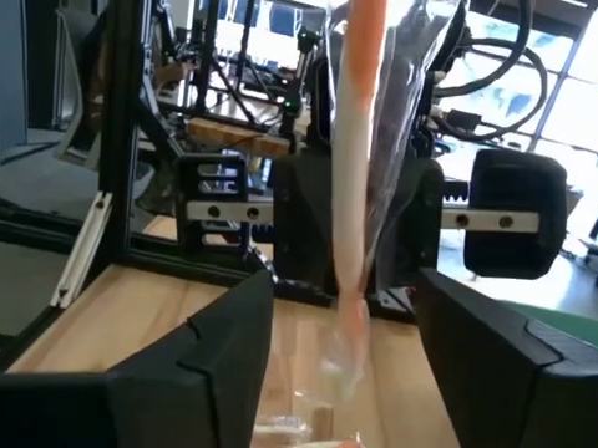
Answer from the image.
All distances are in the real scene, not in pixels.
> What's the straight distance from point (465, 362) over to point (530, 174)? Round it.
About 14 cm
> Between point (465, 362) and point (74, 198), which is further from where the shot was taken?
Point (74, 198)
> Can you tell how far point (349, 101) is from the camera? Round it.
About 11 cm
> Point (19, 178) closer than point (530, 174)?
No
